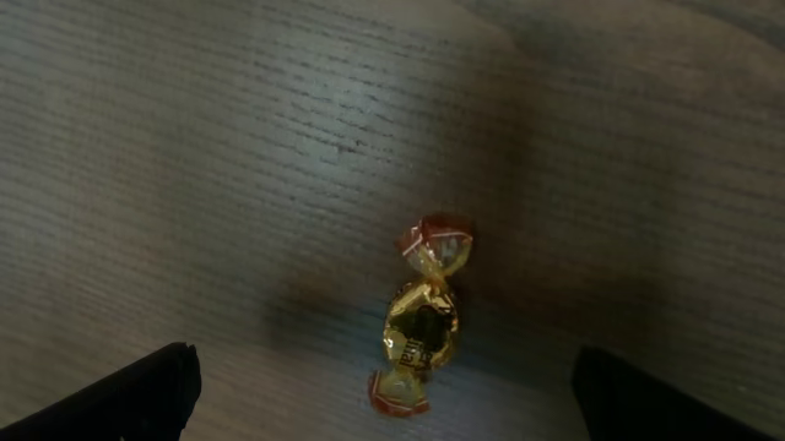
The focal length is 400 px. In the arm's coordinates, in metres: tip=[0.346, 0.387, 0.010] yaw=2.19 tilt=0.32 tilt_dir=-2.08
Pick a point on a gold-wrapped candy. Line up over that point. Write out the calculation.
Gold-wrapped candy: at (422, 321)
Spot straight below the gripper: (395, 333)
Offset right in the picture ≈ 0.007 m
Offset up in the picture ≈ 0.003 m
Picture right, in the arm's axes = (cos(yaw), sin(yaw)) = (cos(2.19), sin(2.19)) = (-0.580, 0.814)
Picture up, in the arm's axes = (-sin(yaw), cos(yaw)) = (-0.814, -0.580)
Move = offset right × picture right + offset up × picture up = 0.007 × (-0.580, 0.814) + 0.003 × (-0.814, -0.580) = (-0.007, 0.004) m
Goal = tip + move = (0.346, 0.387) + (-0.007, 0.004) = (0.339, 0.391) m
Distance to move = √((-0.007)² + 0.004²) = 0.008 m
Lined up before the move (within 0.02 m)? 0.008 < 0.02, so yes
